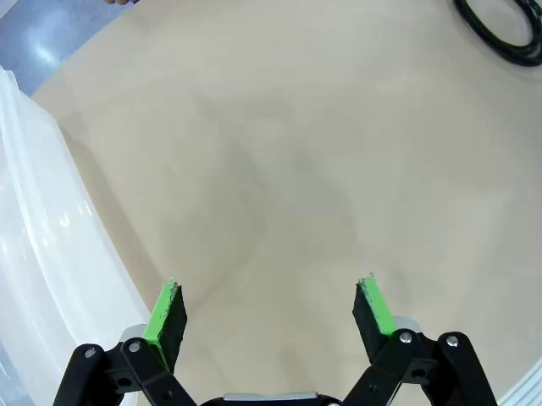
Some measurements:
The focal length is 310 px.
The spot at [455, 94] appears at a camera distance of 23.9 cm.
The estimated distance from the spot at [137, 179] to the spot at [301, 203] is 15.0 cm.
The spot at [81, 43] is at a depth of 137.4 cm.
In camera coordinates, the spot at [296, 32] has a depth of 26.2 cm.
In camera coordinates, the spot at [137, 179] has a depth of 26.6 cm.
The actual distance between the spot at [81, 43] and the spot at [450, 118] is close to 191.4 cm.
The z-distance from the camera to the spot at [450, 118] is 23.7 cm.
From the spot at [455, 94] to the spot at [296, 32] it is 16.3 cm.
